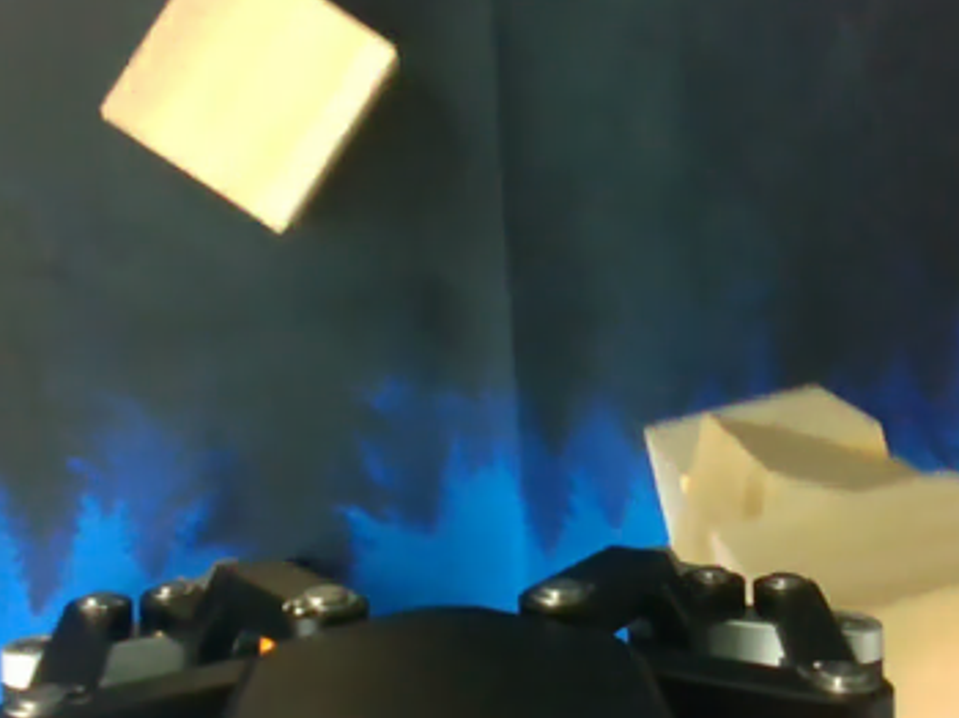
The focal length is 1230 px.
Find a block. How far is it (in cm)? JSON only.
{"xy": [242, 97], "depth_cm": 34.3}
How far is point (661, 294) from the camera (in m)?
0.413
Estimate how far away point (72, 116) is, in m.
0.398
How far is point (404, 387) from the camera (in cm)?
41.1
